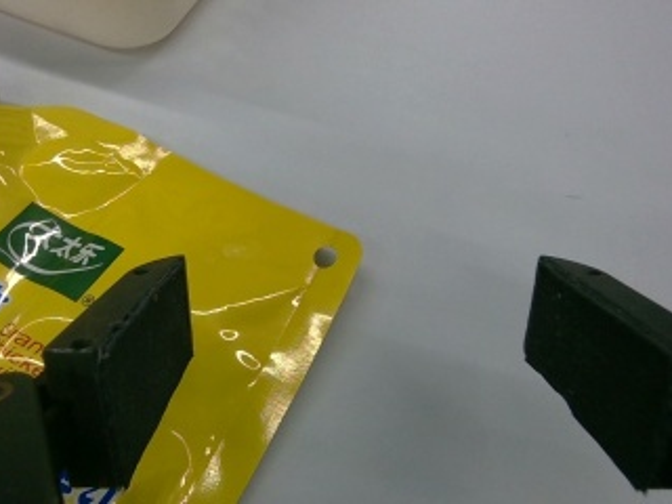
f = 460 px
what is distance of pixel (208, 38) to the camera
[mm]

179 mm, roughly.

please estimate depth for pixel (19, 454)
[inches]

About 1.9 in.

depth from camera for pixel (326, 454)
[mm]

114 mm, roughly.

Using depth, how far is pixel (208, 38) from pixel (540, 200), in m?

It comes to 0.142 m.

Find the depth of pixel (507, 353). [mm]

It's roughly 136 mm from the lens.

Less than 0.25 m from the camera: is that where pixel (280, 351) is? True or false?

true

